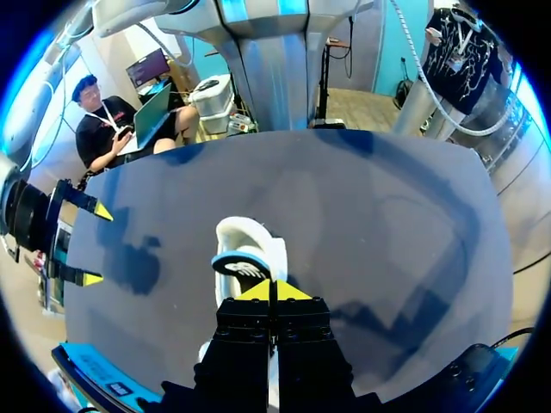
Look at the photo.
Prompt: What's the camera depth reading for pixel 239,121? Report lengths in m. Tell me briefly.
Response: Pixel 239,121 sits 1.057 m from the camera.

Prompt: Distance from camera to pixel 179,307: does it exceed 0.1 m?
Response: Yes.

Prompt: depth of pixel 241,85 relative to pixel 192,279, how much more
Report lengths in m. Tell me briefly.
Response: The range offset of pixel 241,85 beyond pixel 192,279 is 0.335 m.

